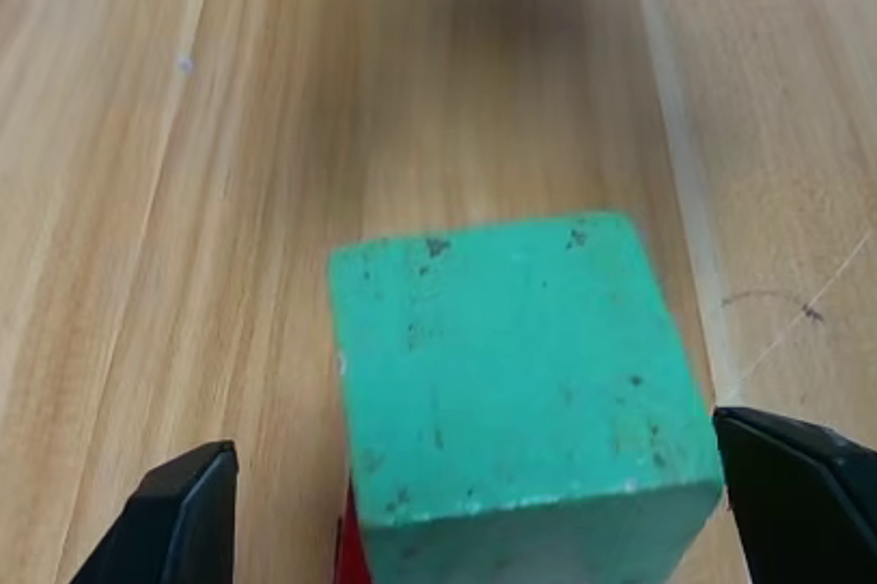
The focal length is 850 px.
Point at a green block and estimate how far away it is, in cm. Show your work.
Location: (533, 447)
Edge pixels: (349, 444), (699, 393)
Size in the image = sqrt((699 - 349)^2 + (444 - 393)^2) = 354 px
True size ≈ 4.0 cm
Distance from the camera = focal length * true size / size in the image = 850 * 4.0 / 354 = 9.6 cm
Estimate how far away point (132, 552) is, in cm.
9.2
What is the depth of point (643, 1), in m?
0.255
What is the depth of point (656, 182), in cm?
21.8
